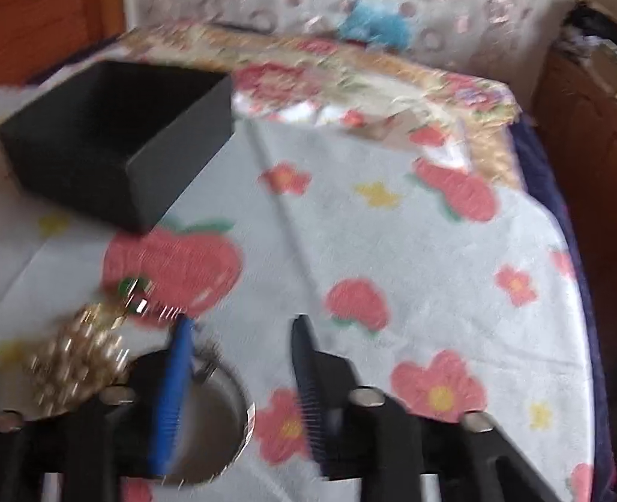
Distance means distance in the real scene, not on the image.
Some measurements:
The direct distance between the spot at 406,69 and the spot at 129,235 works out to 122.1 cm.
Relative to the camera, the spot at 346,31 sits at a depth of 170.8 cm.
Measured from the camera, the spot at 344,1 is 164.0 cm away.
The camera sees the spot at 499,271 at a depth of 22.6 cm.
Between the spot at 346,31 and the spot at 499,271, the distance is 188.5 cm.
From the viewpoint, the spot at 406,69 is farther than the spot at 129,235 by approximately 94.9 cm.
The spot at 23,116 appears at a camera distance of 18.9 cm.
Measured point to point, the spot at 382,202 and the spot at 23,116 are 26.2 cm apart.
